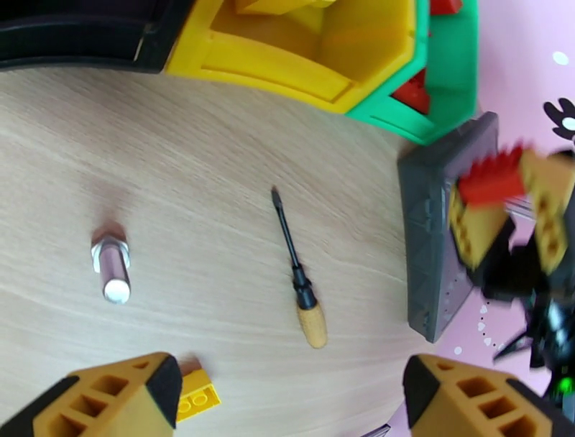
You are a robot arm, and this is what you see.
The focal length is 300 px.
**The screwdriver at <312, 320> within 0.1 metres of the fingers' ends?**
nope

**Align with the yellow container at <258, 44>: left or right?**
left

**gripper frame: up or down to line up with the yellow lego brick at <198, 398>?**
down

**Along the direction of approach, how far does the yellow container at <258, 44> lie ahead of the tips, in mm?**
91 millimetres

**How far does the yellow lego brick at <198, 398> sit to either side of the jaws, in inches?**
left: 3.0 inches

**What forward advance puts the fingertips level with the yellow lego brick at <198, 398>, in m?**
0.061 metres

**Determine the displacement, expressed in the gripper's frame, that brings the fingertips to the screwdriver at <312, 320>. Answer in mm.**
right: 18 millimetres / down: 109 millimetres / forward: 131 millimetres

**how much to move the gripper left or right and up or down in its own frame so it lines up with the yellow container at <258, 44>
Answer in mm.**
left: 17 millimetres / up: 103 millimetres

